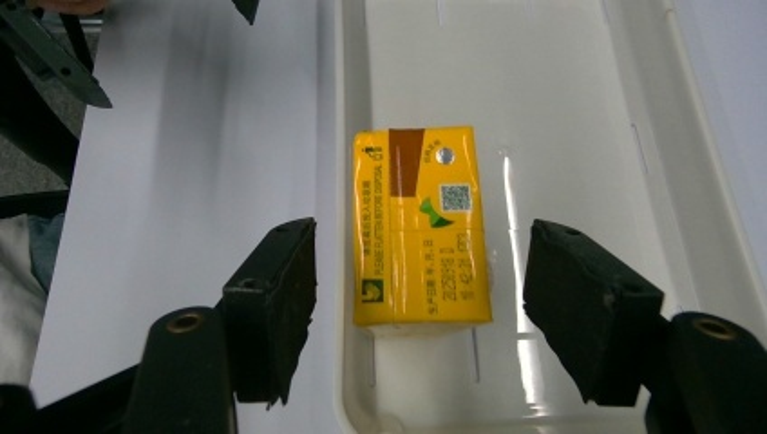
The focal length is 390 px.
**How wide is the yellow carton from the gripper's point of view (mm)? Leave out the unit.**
40

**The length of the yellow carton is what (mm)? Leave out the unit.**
62

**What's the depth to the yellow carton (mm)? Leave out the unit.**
121

